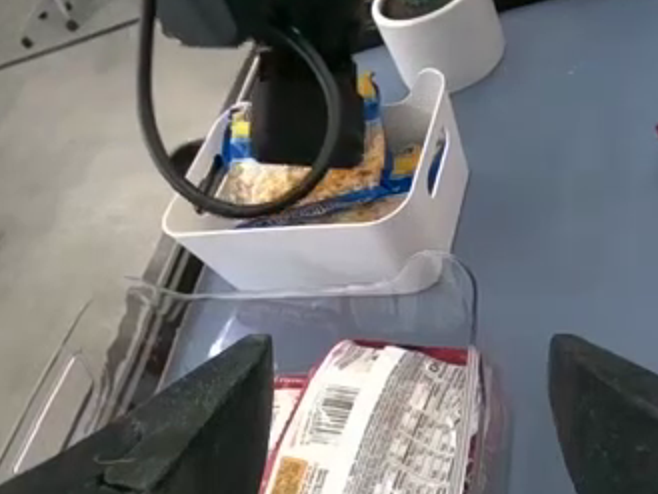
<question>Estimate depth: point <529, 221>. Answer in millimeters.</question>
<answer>around 424mm</answer>
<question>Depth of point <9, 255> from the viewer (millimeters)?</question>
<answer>around 2532mm</answer>
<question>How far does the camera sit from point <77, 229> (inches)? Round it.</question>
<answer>around 95in</answer>
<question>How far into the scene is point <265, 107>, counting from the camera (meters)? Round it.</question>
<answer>around 0.33m</answer>
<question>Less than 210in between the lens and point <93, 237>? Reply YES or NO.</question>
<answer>YES</answer>
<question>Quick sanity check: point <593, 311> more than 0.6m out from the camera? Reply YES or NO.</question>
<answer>NO</answer>
